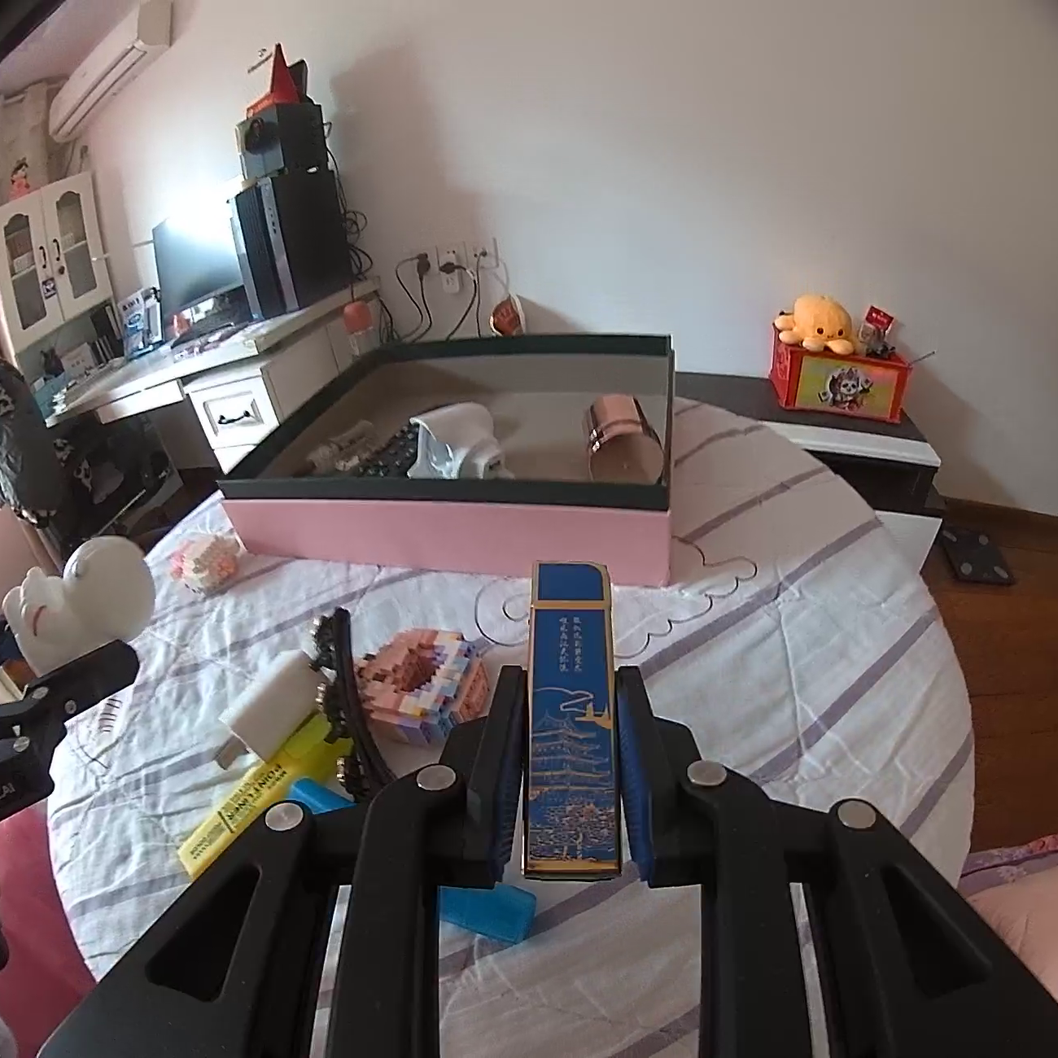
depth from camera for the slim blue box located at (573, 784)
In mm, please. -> 90 mm
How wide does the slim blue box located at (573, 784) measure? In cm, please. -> 1.8 cm
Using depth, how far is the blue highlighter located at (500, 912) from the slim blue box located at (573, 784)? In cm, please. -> 7.7 cm
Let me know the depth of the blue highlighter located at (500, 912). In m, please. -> 0.125 m
